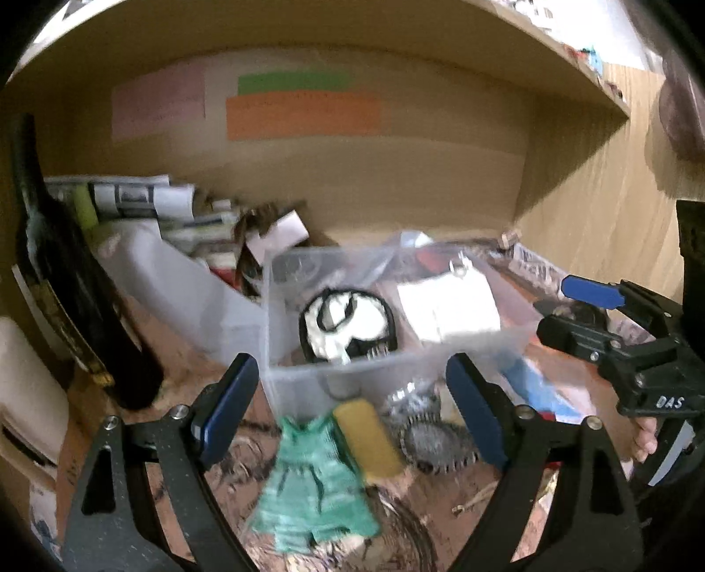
Which has the larger depth value, pixel <265, 328> or pixel <390, 315>?
=> pixel <390, 315>
Guess how far pixel <413, 402> is from the lens. I need it in centimetres.
=> 20.0 cm
Which has the lower depth value, pixel <195, 269> or pixel <255, 463>?
=> pixel <255, 463>
Pixel <280, 500> vs pixel <327, 446>, which is nearer the lens?
=> pixel <280, 500>
